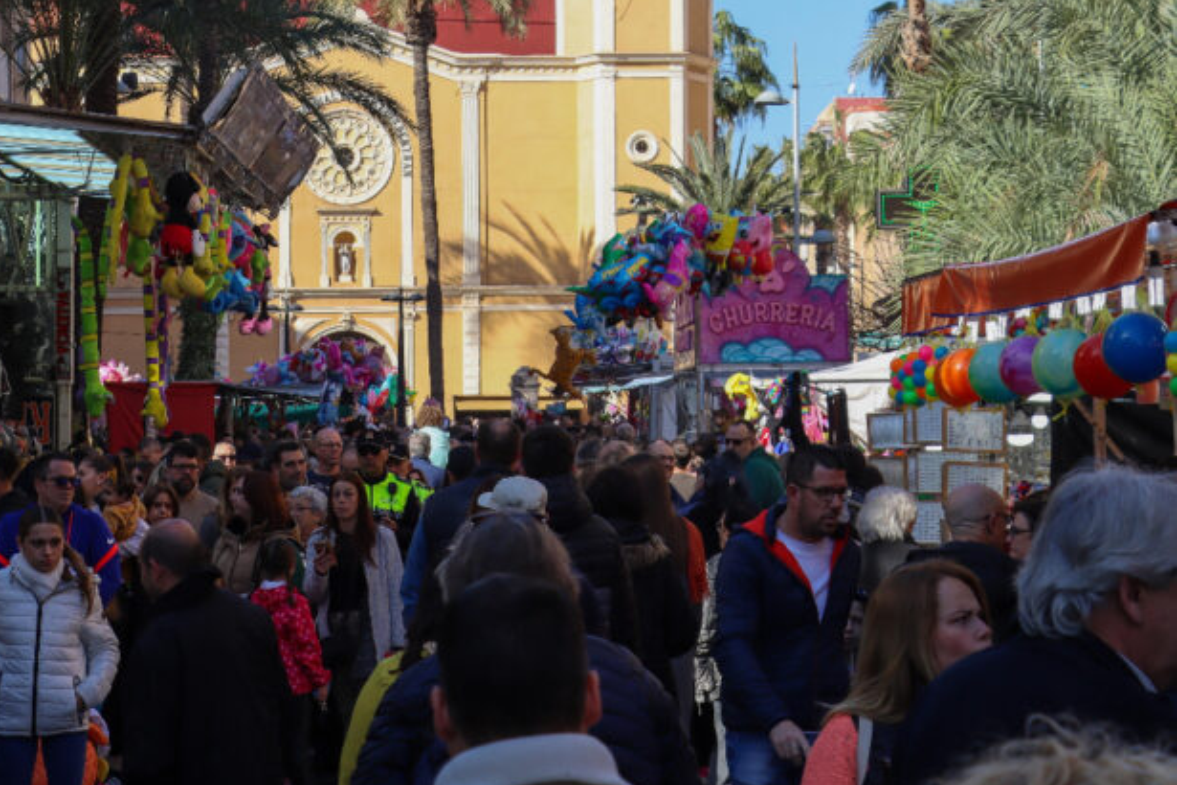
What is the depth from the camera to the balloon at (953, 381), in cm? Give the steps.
Edge pixels: (959, 348), (959, 409)
Real size parallel to the image plane ~ 37.3 cm
Size in the image = 409 - 348 = 61 px
Focal length ~ 2230 px
Depth = focal length * real size / size in the image = 2230 * 37.3 / 61 = 1363.6 cm
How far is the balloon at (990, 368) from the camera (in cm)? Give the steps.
Edge pixels: (983, 342), (994, 404)
Real size parallel to the image plane ~ 35.6 cm
Size in the image = sqrt((994 - 983)**2 + (404 - 342)**2) = 63 px
Depth = focal length * real size / size in the image = 2230 * 35.6 / 63 = 1260.1 cm
